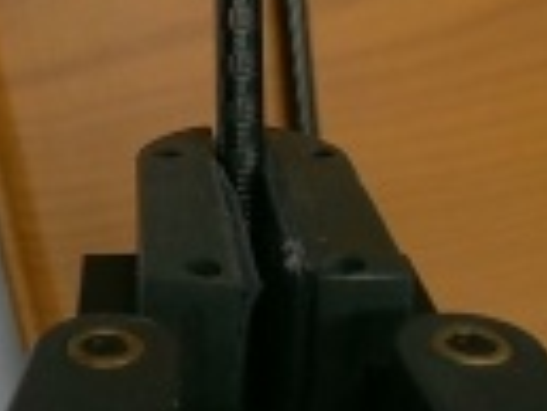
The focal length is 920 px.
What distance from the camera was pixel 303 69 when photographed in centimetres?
17.9

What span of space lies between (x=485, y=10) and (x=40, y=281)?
114mm

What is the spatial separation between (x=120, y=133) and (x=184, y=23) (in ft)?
0.085

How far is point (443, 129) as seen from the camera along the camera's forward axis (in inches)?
7.59

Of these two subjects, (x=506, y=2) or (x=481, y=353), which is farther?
(x=506, y=2)

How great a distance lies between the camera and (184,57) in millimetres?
172

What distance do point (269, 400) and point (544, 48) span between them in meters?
0.145

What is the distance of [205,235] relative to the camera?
0.084 m

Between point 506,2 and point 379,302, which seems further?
point 506,2

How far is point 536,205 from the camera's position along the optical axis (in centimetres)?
19.8

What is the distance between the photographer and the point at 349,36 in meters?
0.188

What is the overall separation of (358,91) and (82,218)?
0.206 feet

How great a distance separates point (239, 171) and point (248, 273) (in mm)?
20

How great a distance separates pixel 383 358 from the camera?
8.1 cm

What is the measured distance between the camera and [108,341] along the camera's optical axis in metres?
0.074

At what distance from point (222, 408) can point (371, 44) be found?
4.89 inches

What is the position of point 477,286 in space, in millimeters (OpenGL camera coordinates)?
(40, -16, -188)

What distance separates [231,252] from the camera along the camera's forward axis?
82mm

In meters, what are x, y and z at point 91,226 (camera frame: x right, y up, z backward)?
(-0.032, -0.004, -0.156)

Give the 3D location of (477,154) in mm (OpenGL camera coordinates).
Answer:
(41, 10, -195)

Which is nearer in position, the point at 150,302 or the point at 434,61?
the point at 150,302
